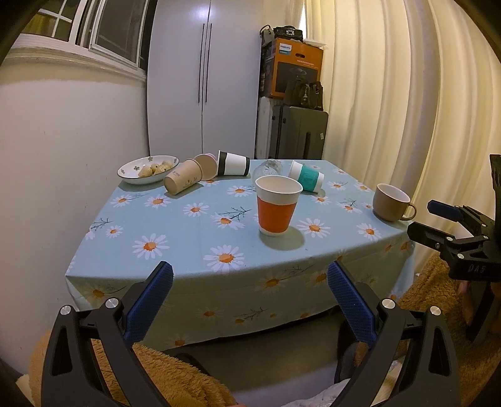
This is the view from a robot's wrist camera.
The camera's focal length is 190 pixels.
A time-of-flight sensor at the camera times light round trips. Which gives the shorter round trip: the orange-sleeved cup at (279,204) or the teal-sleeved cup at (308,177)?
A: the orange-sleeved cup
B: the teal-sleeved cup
A: the orange-sleeved cup
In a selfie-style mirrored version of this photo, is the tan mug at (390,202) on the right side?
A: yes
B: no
B: no
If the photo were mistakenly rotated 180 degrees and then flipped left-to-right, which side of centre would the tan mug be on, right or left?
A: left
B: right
B: right
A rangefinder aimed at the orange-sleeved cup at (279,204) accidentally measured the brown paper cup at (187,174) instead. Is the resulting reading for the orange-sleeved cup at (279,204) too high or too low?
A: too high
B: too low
A: too high
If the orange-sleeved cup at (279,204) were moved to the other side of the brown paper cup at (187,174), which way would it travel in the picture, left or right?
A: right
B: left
B: left
